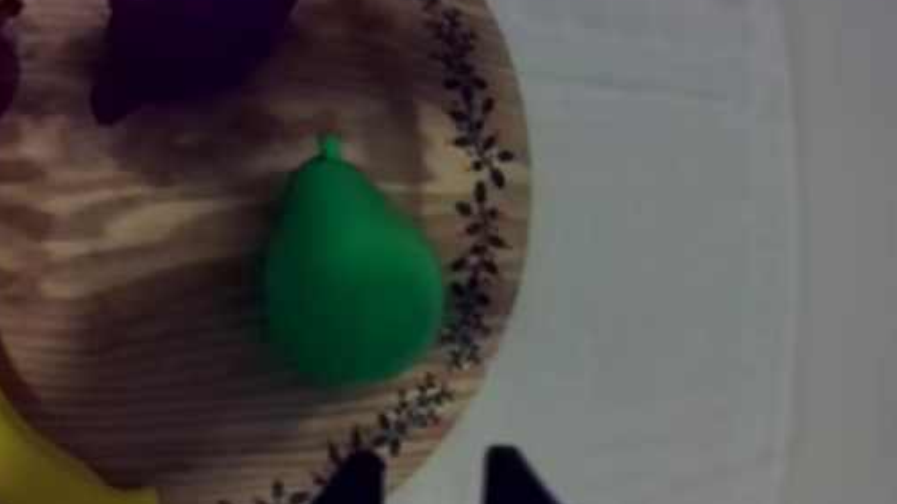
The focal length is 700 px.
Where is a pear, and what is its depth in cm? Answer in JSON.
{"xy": [351, 294], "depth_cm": 21.8}
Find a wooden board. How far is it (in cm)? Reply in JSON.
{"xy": [476, 186], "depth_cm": 28.0}
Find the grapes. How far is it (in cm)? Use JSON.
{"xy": [201, 8], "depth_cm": 19.4}
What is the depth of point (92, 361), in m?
0.235
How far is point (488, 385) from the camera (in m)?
0.310
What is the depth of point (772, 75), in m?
0.359
